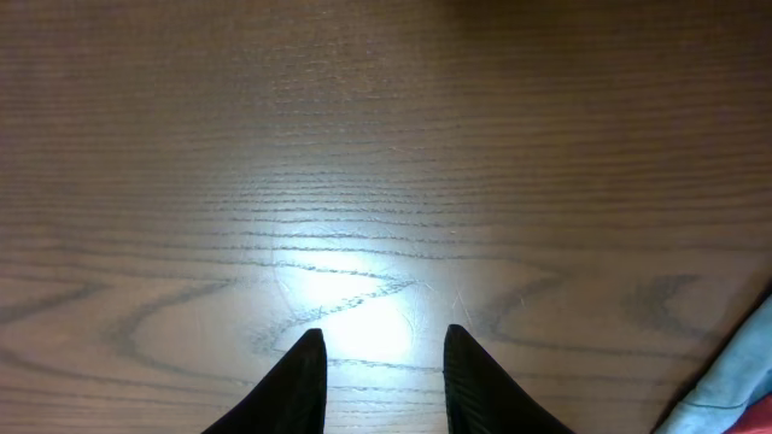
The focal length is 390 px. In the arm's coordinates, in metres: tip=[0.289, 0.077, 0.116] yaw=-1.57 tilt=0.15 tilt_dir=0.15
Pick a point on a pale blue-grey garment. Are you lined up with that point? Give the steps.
Pale blue-grey garment: at (736, 383)
Going straight down, the gripper lands at: (388, 214)
Offset right in the picture ≈ 0.205 m
Offset up in the picture ≈ -0.098 m
Picture right, in the arm's axes = (cos(yaw), sin(yaw)) = (cos(-1.57), sin(-1.57)) = (0.001, -1.000)
Picture up, in the arm's axes = (-sin(yaw), cos(yaw)) = (1.000, 0.001)
Move = offset right × picture right + offset up × picture up = 0.205 × (0.001, -1.000) + (-0.098) × (1.000, 0.001) = (-0.098, -0.205) m
New position = tip + move = (0.289, 0.077) + (-0.098, -0.205) = (0.191, -0.128) m
Distance to move = √((-0.098)² + (-0.205)²) = 0.227 m
Lined up (within 0.02 m)? 0.227 ≥ 0.02, so no
